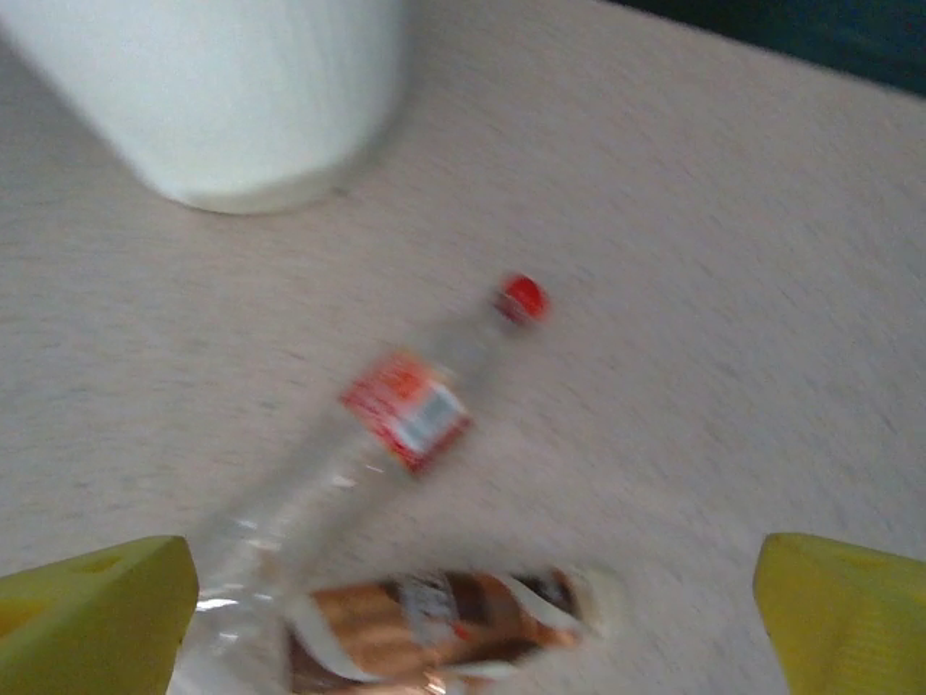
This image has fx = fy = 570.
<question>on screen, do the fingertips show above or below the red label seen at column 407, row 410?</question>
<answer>Below.</answer>
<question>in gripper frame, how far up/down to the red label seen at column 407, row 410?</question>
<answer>Down: 0.077 meters.</answer>
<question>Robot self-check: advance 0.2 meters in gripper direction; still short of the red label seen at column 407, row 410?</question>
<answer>No.</answer>
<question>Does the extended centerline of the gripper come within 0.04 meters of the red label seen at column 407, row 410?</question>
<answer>No.</answer>
